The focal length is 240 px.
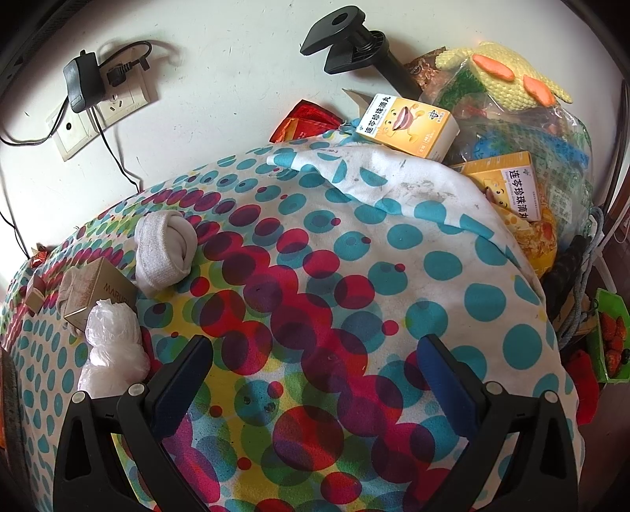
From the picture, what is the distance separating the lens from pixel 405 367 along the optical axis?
0.354ft

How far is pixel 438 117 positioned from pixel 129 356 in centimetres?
27.4

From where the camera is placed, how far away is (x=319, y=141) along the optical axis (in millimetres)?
276

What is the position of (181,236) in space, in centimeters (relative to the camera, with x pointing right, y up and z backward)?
(-9.4, 2.2, -15.3)

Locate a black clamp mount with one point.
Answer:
(347, 43)

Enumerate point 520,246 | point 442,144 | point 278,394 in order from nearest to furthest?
point 278,394 → point 520,246 → point 442,144

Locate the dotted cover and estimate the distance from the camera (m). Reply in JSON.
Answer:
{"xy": [354, 256], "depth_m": 0.155}

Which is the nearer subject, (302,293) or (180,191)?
(302,293)

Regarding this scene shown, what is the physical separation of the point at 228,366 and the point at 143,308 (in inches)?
3.53

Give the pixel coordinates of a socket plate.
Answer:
(126, 99)

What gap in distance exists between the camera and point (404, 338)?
0.118 meters

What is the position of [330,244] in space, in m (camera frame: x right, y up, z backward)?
(0.012, 0.016, -0.165)

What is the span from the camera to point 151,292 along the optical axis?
14.2cm

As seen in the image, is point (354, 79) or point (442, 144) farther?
point (354, 79)

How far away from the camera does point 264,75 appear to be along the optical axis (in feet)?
0.716

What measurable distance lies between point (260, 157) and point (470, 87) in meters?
0.265

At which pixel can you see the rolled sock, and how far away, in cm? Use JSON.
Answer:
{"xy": [165, 248], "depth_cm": 13.3}

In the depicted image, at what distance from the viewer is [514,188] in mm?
133

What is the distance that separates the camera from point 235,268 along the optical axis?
0.535ft

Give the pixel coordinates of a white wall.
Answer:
(236, 59)

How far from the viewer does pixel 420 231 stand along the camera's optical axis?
15.6cm

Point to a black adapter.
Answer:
[81,85]

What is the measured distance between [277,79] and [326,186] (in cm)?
16.7
